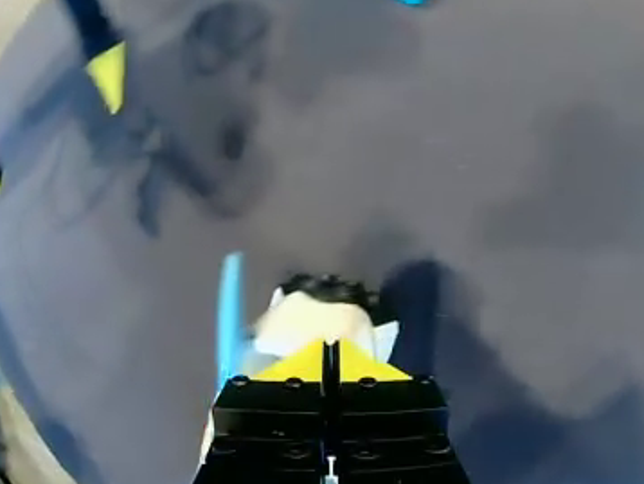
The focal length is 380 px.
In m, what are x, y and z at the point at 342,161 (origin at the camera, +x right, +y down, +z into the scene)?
(0.016, -0.063, 0.289)

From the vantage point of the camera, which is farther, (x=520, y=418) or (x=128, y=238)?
(x=128, y=238)

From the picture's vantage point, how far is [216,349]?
294 millimetres

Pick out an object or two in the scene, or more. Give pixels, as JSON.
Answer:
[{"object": "shoe", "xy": [277, 324]}]

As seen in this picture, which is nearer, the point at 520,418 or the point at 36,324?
the point at 520,418

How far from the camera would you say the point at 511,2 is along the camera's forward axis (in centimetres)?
27.1

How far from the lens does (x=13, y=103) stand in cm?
39.8

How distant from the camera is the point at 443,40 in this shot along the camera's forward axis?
282 millimetres

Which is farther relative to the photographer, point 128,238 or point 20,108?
point 20,108

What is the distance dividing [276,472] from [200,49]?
37.0 centimetres

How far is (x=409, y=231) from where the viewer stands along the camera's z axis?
10.82 inches

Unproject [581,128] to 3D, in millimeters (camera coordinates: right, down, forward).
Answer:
(218, -89, 252)

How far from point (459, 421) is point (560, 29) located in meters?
0.354

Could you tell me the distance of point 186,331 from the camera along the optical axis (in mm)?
302

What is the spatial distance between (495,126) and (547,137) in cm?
4.6

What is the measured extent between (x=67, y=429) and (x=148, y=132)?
346 millimetres

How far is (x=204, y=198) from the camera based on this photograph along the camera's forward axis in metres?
0.309

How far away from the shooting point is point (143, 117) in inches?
13.11
